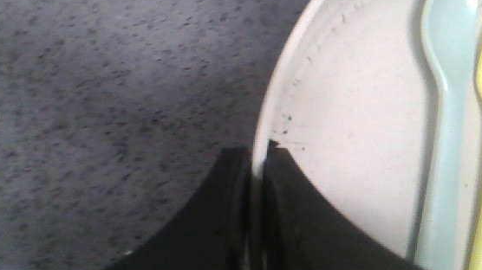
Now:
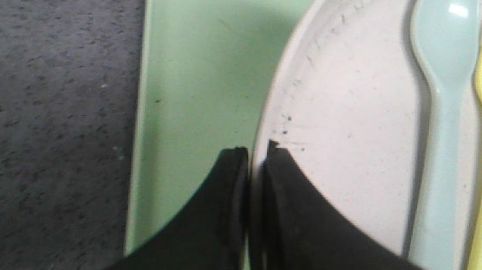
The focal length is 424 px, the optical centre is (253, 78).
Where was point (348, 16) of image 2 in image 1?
moved
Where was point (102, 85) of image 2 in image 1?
out of view
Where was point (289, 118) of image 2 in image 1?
moved
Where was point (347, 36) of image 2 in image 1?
moved
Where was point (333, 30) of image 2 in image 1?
moved
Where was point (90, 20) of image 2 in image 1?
out of view
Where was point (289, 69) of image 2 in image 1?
moved
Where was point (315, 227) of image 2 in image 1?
on the gripper
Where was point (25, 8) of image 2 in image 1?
out of view
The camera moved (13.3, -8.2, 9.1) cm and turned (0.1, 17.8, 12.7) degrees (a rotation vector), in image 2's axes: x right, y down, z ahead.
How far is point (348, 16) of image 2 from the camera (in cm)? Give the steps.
In image 1: it moved, so can't triangulate
Depth by eye ~ 15.5 cm
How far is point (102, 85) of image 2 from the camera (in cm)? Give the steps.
In image 1: out of view, so can't triangulate
Depth by eye ~ 24.4 cm
